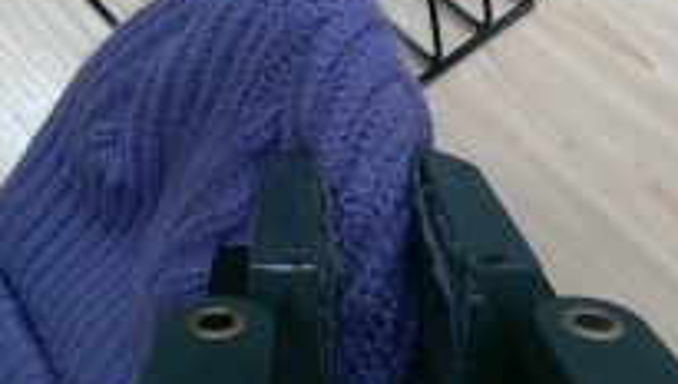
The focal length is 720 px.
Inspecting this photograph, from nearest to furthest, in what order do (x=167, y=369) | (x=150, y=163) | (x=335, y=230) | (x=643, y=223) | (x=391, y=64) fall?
(x=167, y=369) → (x=335, y=230) → (x=391, y=64) → (x=150, y=163) → (x=643, y=223)

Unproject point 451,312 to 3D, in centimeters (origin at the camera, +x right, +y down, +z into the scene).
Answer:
(1.2, 1.3, 8.0)

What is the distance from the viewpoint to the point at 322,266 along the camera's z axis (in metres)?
0.078

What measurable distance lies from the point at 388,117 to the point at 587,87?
0.765 feet

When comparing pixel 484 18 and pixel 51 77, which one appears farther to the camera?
pixel 484 18

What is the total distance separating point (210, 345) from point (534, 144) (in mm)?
253

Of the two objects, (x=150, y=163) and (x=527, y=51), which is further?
(x=527, y=51)

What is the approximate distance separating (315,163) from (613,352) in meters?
0.049

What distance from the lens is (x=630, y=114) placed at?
12.22 inches

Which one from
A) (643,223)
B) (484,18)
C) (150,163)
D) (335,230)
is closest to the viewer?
(335,230)

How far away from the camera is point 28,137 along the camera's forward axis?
0.905 feet

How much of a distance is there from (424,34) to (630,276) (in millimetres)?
131

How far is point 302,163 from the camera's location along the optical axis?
0.334 ft

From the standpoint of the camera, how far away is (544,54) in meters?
0.322

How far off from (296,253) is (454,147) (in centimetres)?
22.3

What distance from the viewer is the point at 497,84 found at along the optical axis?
311mm

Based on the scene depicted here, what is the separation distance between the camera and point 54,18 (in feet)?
0.999

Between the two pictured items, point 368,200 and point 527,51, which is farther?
point 527,51

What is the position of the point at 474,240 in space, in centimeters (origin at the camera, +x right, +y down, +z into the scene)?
(1.5, 0.5, 8.2)

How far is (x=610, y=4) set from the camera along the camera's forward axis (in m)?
0.340

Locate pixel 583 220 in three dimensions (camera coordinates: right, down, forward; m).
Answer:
(0.095, 0.011, 0.284)

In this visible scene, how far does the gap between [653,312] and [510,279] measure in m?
0.218

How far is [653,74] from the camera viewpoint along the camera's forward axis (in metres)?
0.322
